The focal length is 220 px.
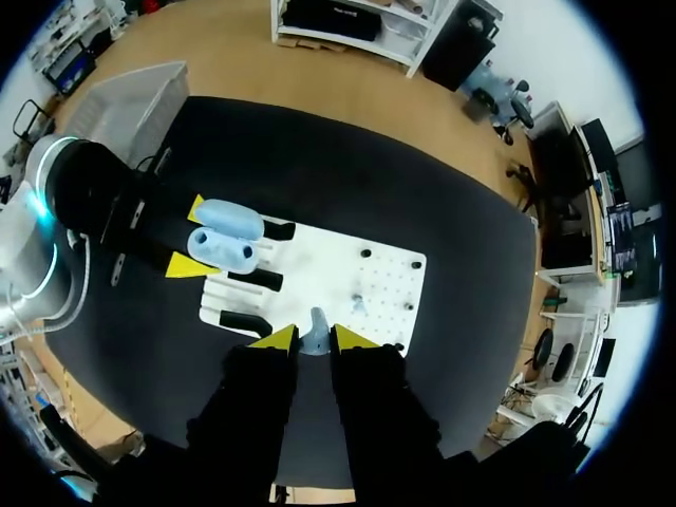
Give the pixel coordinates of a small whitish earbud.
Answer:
(315, 331)

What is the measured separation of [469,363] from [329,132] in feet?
1.559

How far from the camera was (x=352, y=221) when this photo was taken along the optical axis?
0.308 meters

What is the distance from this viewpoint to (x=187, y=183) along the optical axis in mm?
281

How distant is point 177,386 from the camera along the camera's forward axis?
23.8 centimetres

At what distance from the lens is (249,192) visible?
0.293 metres

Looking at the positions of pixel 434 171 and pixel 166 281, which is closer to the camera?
pixel 166 281

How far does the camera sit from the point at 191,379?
24.4 centimetres

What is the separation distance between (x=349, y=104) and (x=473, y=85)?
125.7cm

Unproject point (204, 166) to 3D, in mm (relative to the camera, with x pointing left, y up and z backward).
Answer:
(180, 122, -288)

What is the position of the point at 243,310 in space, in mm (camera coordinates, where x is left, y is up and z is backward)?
(103, -81, -267)

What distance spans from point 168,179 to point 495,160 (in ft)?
6.664

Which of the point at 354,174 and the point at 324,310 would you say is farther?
the point at 354,174

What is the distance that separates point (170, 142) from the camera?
0.284 m

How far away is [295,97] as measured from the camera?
1.152 m

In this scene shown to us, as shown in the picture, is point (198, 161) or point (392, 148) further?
point (392, 148)

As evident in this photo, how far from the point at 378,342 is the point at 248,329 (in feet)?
0.574

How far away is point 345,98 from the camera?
1199 millimetres
